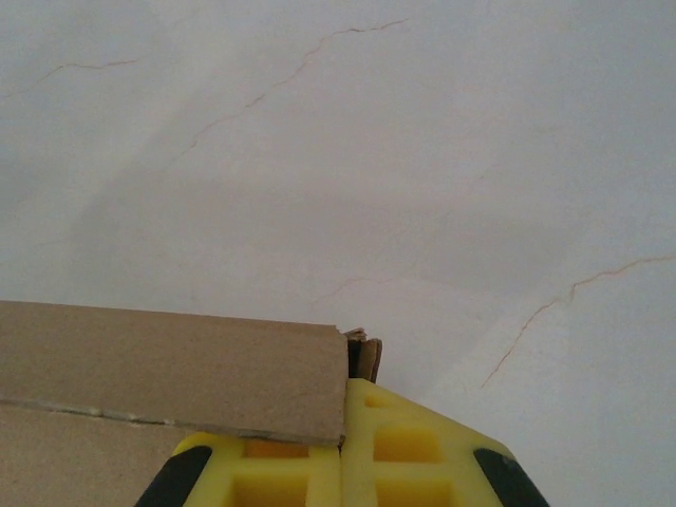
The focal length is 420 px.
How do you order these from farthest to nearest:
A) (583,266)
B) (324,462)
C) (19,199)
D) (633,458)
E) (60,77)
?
1. (60,77)
2. (19,199)
3. (583,266)
4. (633,458)
5. (324,462)

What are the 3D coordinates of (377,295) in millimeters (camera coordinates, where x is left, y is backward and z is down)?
(-27, -269, 27)

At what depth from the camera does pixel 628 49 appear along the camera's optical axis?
1.000 ft

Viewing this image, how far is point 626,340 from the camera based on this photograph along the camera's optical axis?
0.244m

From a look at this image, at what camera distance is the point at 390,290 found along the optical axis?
10.59 inches

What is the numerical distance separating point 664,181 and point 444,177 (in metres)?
0.143

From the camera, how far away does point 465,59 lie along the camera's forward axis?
318mm

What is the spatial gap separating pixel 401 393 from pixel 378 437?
0.189m

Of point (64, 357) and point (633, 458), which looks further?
point (633, 458)

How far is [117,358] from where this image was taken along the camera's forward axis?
0.080 m

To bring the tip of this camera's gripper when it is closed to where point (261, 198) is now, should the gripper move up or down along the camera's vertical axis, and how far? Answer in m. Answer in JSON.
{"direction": "up", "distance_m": 0.074}

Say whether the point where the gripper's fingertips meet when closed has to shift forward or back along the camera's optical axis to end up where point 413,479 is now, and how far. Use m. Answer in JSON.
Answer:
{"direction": "back", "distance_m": 0.036}

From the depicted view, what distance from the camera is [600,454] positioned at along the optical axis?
228 mm

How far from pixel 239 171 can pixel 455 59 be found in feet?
0.614

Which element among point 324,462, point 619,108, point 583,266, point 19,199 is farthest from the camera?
point 19,199

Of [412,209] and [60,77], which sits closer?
[412,209]

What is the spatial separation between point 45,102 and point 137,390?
1.250 feet

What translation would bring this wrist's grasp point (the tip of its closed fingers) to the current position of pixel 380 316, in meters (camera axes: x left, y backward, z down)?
(-0.027, -0.171, 0.006)

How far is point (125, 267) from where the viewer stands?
295 millimetres

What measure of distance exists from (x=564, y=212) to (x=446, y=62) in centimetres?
14.5

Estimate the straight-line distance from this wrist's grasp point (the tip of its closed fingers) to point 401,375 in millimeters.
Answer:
168

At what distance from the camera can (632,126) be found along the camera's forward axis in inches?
11.26

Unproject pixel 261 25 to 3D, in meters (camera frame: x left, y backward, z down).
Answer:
(0.063, -0.350, -0.194)

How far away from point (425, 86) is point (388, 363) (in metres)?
0.207

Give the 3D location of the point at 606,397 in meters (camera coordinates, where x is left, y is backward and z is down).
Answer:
(-0.156, -0.236, 0.083)

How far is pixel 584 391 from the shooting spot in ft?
0.783

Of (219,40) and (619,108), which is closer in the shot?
(619,108)
